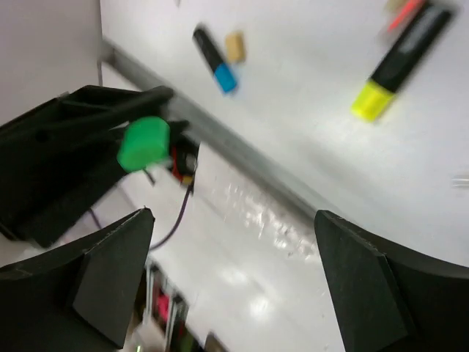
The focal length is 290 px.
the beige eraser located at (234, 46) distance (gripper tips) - 0.29 m
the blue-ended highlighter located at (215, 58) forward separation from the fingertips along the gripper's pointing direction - 0.30 m
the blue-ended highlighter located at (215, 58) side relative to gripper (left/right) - Left
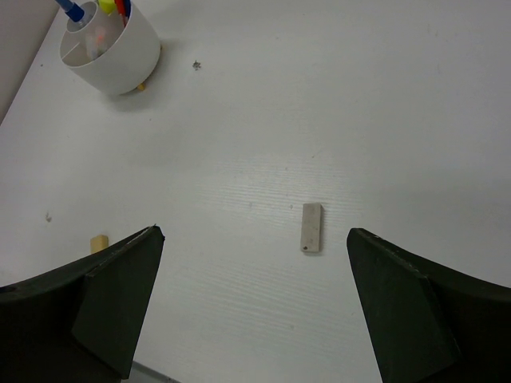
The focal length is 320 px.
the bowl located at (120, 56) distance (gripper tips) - 0.44 m
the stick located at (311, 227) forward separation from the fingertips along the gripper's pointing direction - 0.11 m
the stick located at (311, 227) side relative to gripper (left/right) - Right
